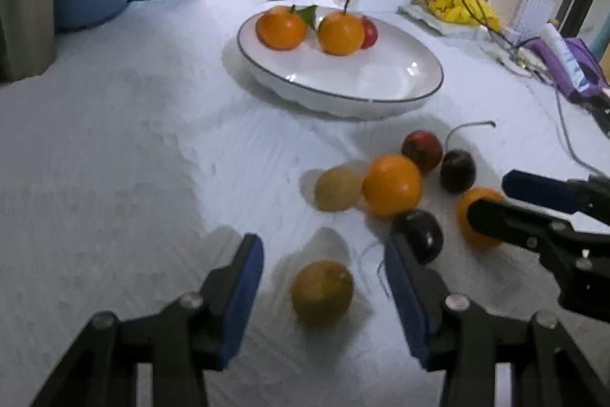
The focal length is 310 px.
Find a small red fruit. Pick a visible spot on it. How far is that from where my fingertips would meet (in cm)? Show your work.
Where the fingertips would meet: pixel (320, 246), depth ≈ 13.1 cm
Small red fruit: pixel (423, 148), depth ≈ 18.2 cm
Forward = object depth − fingertip depth = 18.2 − 13.1 = 5.1 cm
Right of the fingertips ≈ 6.3 cm
Down from the fingertips ≈ -4.5 cm
Distance = √(forward² + right² + down²) = √(5.1² + 6.3² + (-4.5)²) = 9.3 cm
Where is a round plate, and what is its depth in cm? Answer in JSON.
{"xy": [386, 79], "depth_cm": 26.3}
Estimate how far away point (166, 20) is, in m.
0.296
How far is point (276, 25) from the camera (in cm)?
24.6
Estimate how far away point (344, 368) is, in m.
0.109
